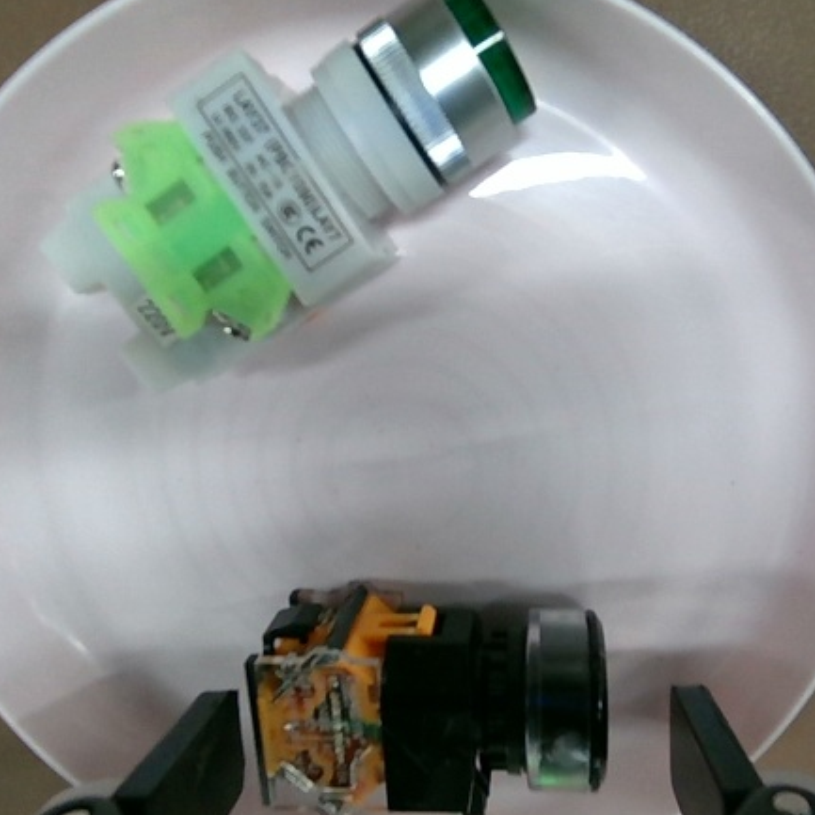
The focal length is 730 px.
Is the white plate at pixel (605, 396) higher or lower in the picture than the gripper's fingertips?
higher

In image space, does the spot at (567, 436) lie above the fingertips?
yes

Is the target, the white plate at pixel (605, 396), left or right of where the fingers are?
right

